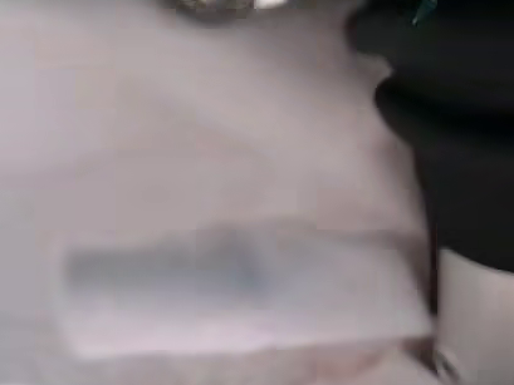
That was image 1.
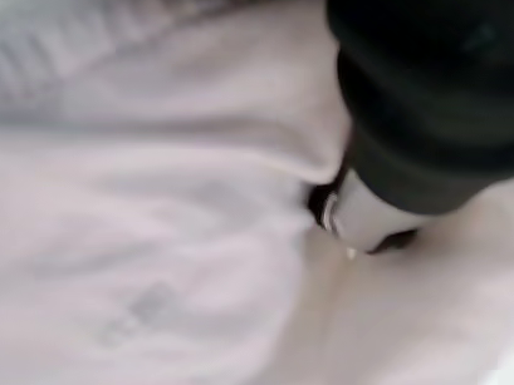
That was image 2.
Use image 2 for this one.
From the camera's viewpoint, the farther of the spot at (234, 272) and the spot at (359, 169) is the spot at (234, 272).
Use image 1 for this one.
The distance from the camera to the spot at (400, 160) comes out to 80 mm.
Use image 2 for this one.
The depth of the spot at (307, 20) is 75 mm.
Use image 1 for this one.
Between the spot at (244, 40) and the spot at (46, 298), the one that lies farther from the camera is the spot at (46, 298).
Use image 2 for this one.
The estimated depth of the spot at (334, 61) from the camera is 77 mm.
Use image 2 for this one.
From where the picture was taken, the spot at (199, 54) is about 80 mm away.
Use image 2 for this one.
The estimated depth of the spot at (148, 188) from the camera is 98 mm.
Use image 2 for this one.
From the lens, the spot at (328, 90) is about 83 mm away.
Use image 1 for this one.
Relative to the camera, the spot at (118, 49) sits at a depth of 87 mm.
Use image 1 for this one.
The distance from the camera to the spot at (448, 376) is 78 mm.
